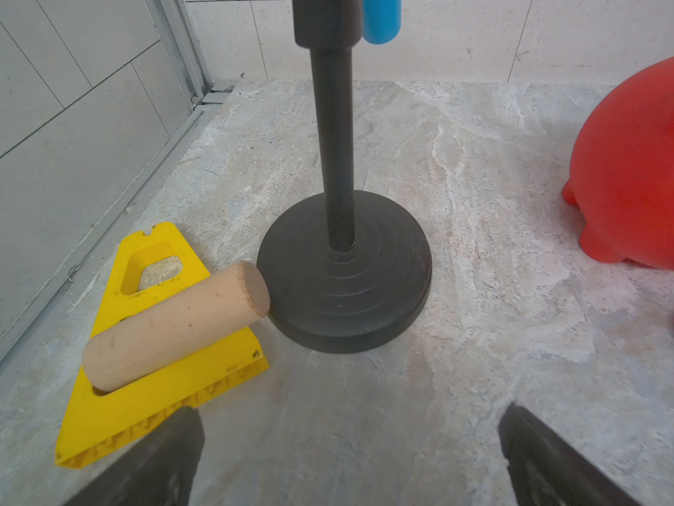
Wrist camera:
the wooden handle at pixel 176,326 forward offset from fingertips along the gripper's axis: 2 inches
gripper advance needed to reach the black stand at pixel 354,301: 3 inches
required lateral move for the yellow triangular toy at pixel 157,391: Left
left or right from the gripper to the wooden handle at pixel 176,326: Left
the yellow triangular toy at pixel 157,391 depth from viewpoint: 6 inches
